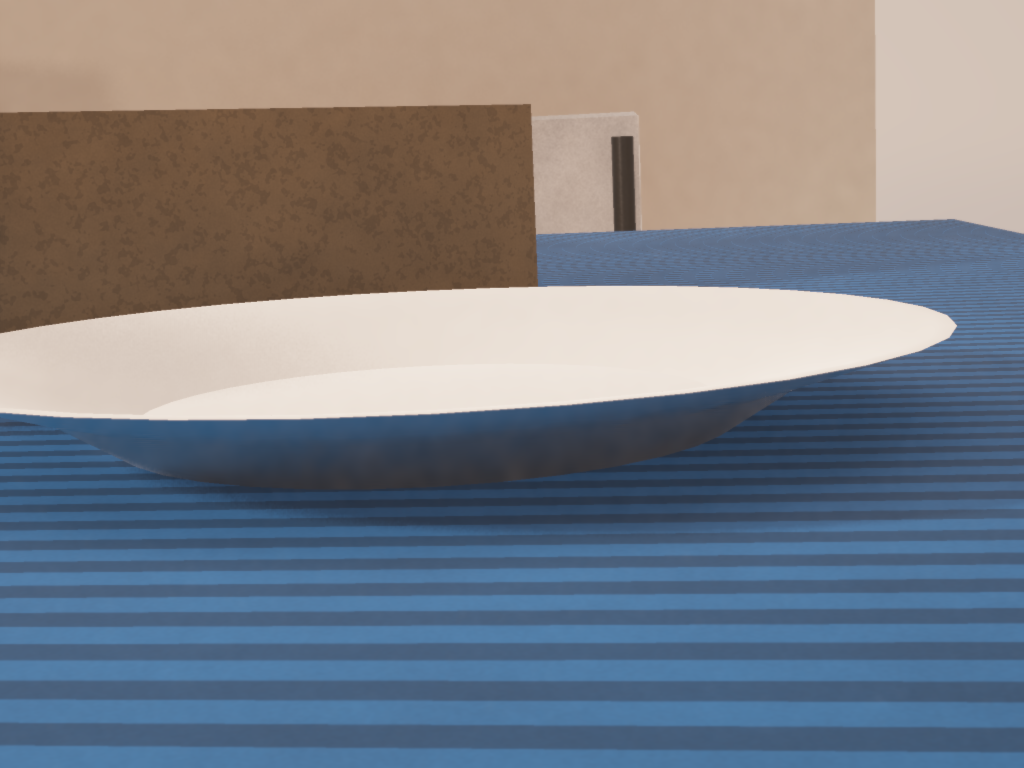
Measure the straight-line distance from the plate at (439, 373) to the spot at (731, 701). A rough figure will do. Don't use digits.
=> two hundred eight millimetres
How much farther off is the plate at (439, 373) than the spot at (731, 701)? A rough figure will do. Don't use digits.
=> two hundred two millimetres
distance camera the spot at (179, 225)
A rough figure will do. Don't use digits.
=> four hundred ninety-eight millimetres
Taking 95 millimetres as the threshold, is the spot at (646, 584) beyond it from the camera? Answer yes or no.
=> yes
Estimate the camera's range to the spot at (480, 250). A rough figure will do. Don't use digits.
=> five hundred fifty-nine millimetres
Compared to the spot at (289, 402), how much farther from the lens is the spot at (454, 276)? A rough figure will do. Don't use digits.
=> two hundred fifty millimetres
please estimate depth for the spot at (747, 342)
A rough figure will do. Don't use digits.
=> three hundred twenty-one millimetres
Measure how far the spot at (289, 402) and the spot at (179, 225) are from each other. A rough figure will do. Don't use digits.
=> two hundred thirteen millimetres
